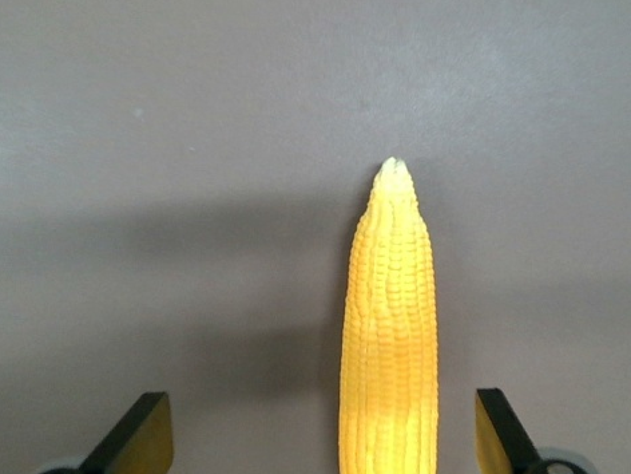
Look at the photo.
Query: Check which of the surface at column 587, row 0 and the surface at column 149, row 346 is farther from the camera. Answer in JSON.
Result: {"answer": "surface at column 149, row 346"}
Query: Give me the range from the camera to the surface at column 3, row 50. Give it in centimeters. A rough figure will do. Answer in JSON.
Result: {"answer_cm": 27}
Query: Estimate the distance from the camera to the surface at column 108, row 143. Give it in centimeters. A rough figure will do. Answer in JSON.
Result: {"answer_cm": 28}
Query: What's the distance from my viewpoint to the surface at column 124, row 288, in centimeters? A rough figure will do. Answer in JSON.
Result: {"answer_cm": 29}
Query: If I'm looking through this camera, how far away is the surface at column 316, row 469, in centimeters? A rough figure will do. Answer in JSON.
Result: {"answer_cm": 30}
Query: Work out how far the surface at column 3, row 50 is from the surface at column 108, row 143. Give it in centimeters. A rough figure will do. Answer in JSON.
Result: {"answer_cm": 7}
